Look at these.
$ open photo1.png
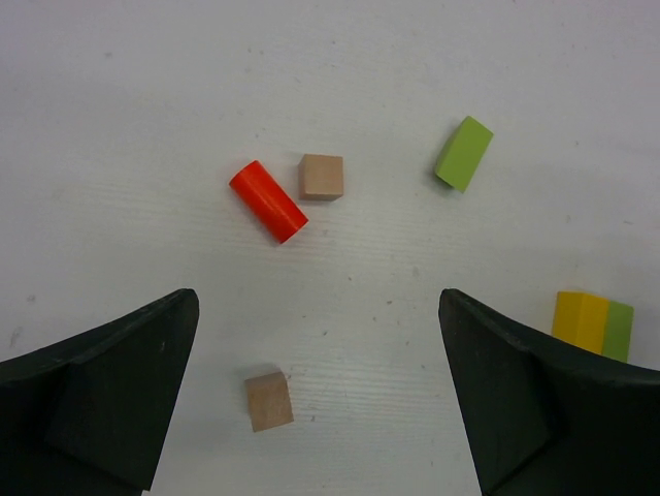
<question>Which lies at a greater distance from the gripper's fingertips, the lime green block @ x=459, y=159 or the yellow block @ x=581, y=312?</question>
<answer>The yellow block</answer>
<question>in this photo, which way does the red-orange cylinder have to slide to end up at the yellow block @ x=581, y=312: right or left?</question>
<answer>Right</answer>
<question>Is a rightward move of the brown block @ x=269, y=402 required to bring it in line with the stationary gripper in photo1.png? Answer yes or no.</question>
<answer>Yes</answer>
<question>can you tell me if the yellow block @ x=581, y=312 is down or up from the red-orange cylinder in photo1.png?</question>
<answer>Down</answer>
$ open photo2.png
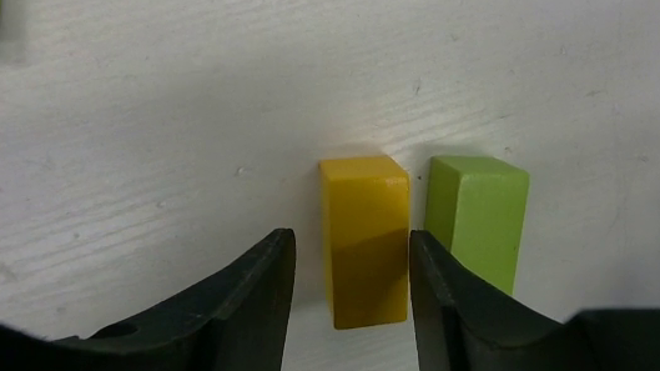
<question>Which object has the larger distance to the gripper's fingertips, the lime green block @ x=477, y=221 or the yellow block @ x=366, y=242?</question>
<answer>The lime green block</answer>
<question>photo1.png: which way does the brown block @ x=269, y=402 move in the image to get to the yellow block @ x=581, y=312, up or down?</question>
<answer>Up</answer>
